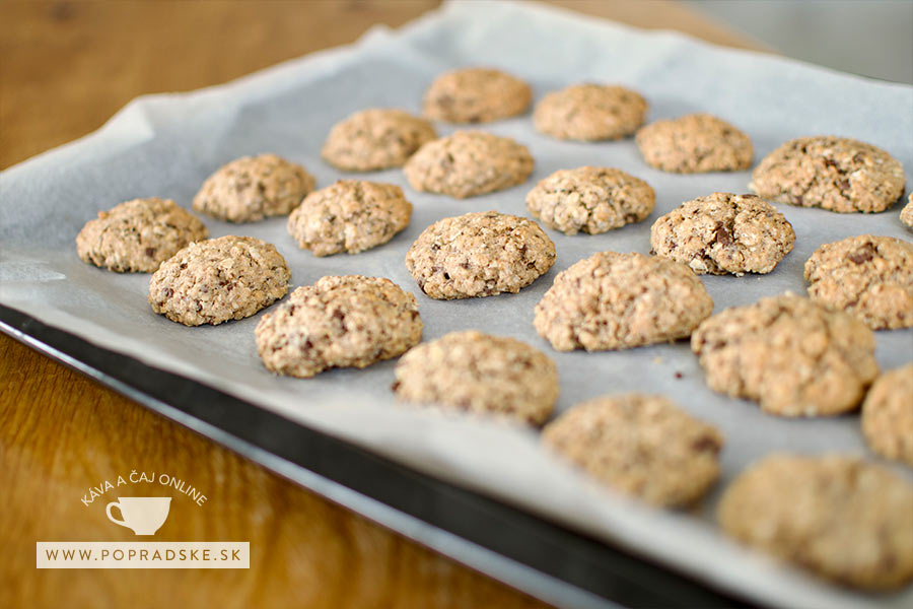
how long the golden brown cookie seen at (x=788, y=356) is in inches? My estimate is 2.1in.
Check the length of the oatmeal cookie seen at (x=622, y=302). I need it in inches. Probably 2.1in.
